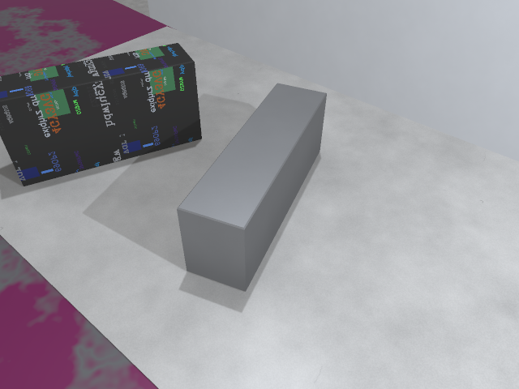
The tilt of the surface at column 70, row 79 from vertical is 90 deg.
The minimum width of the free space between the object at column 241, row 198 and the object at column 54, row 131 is 2.5in.
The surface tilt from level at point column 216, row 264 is 90 deg.
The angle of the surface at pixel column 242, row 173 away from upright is 90 deg.
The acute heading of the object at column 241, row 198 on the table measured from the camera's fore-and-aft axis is 22 deg.
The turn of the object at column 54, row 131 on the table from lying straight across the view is 26 deg.
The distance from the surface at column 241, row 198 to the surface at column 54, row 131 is 6.8in.
